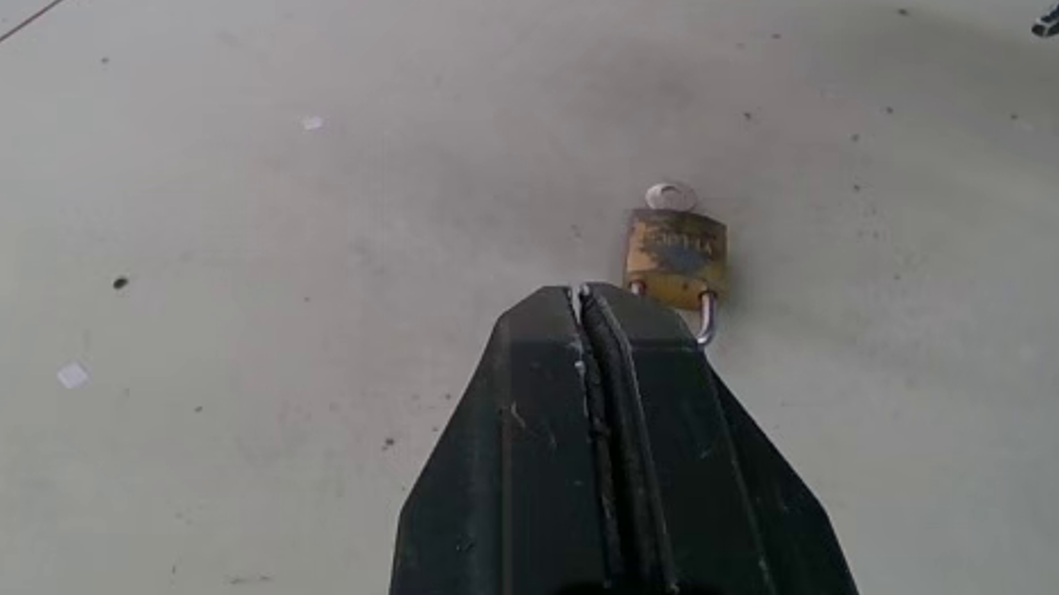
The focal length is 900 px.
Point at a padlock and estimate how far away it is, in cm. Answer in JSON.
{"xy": [678, 248], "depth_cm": 21.2}
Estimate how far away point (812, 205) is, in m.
0.24
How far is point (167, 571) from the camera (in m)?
0.16
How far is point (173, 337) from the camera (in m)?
0.19
